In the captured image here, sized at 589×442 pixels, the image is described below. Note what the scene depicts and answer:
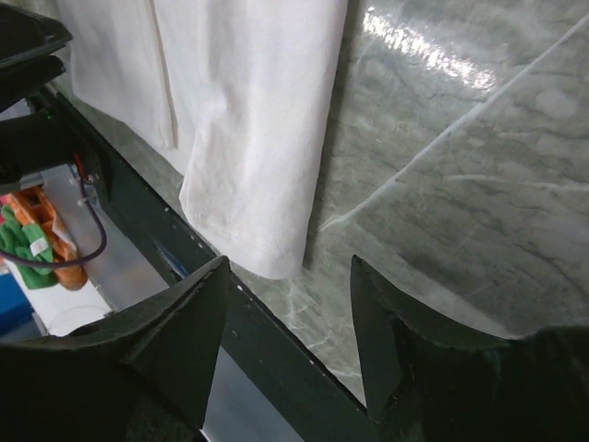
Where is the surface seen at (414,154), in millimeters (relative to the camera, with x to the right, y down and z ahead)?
(41, -24, 133)

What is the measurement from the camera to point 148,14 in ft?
0.69

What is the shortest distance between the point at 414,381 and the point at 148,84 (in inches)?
9.88

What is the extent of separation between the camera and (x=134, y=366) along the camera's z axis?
0.213ft

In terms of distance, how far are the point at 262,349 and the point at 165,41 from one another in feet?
0.78

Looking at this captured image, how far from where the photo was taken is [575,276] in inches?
4.40

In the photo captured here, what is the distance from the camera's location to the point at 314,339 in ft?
0.79

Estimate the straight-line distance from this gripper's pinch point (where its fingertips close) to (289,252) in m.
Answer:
0.04

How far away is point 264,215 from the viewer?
0.620 ft

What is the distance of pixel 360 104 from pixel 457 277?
78mm

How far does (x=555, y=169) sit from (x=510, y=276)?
1.65 inches

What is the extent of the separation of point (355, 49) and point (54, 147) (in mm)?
400

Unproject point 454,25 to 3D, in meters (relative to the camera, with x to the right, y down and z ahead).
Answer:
(0.045, -0.057, 0.106)

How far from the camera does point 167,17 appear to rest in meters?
0.20

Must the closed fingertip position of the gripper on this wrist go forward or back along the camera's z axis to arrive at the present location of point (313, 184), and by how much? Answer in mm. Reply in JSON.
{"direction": "forward", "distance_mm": 21}

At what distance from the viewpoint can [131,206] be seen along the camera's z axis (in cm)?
38.4

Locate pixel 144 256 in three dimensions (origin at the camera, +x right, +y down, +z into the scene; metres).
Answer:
(-0.183, 0.043, 0.421)

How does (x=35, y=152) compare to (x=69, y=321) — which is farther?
(x=69, y=321)

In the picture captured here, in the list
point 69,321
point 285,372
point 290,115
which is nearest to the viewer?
point 290,115

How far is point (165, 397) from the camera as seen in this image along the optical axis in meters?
0.08

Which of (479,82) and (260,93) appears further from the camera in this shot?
(260,93)

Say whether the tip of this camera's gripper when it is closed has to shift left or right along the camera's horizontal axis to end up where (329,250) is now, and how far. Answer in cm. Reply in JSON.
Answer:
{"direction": "right", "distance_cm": 2.0}

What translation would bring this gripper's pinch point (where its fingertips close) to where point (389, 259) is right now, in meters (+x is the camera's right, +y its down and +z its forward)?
(0.045, 0.000, 0.014)

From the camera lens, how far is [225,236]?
215 mm

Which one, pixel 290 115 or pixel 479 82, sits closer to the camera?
pixel 479 82

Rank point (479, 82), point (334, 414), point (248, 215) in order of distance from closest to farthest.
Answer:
point (479, 82) < point (248, 215) < point (334, 414)

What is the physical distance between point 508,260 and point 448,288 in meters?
0.03
